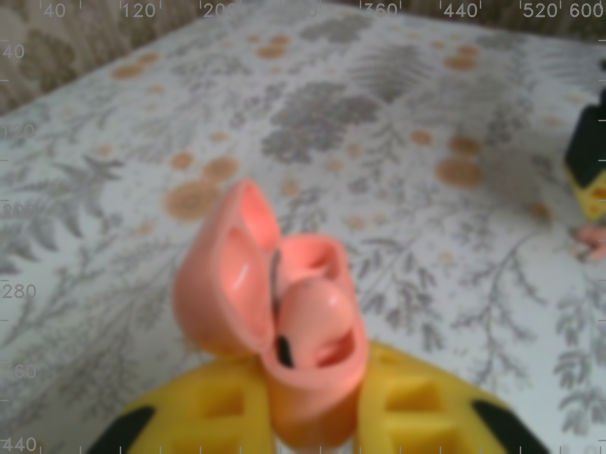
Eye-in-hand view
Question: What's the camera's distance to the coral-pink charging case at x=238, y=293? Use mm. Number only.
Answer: 70

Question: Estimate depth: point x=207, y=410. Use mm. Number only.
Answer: 69

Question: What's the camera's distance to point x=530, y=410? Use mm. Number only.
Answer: 184

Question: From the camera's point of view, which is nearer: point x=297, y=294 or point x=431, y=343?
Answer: point x=297, y=294

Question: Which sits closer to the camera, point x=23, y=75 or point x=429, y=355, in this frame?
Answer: point x=429, y=355

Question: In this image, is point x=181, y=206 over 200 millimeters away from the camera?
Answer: yes

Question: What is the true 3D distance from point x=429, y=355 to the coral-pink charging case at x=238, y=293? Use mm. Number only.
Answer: 168

